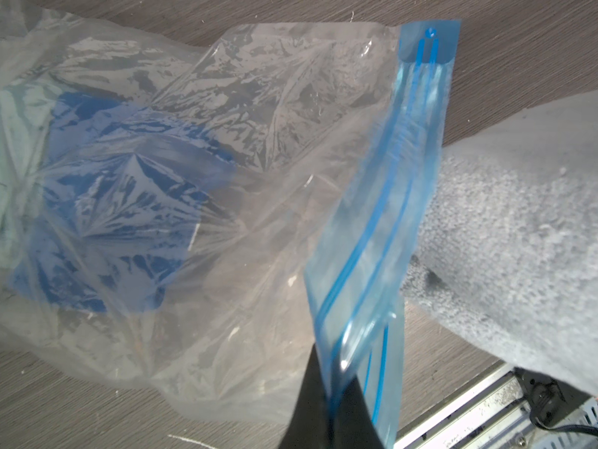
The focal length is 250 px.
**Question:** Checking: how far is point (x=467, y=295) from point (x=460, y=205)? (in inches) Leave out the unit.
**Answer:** 1.3

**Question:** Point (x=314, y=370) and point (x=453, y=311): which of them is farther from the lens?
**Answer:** point (x=453, y=311)

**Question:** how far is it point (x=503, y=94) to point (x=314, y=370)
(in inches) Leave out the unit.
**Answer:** 13.7

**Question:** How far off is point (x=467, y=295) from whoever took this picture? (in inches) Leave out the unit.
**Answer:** 3.6

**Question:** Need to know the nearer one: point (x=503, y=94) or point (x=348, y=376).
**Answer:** point (x=348, y=376)

